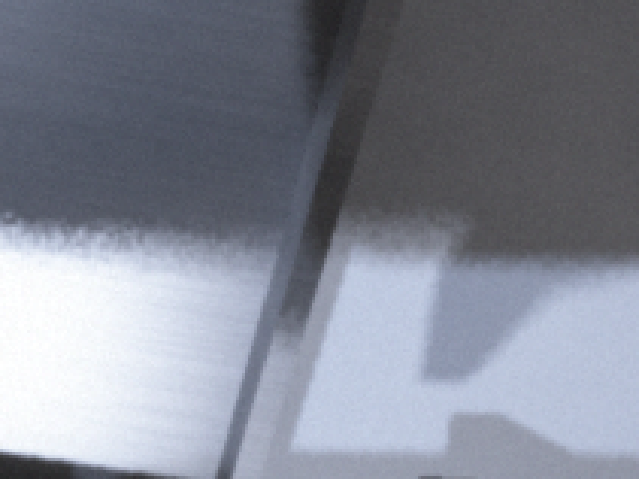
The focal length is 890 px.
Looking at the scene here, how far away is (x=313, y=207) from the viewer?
10.5 centimetres

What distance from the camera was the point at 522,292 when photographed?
130 mm

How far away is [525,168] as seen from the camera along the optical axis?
0.400 ft

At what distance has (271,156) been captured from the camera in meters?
0.112

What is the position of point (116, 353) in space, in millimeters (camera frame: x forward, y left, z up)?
(121, 28, -16)

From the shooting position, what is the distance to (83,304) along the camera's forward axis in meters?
0.117

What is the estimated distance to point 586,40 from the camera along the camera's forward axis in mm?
116

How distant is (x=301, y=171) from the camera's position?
0.370 ft

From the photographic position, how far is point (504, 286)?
0.129 meters

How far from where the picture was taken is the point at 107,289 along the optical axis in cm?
11.6

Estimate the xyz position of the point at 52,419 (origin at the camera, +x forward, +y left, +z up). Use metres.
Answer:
(0.124, 0.039, -0.026)
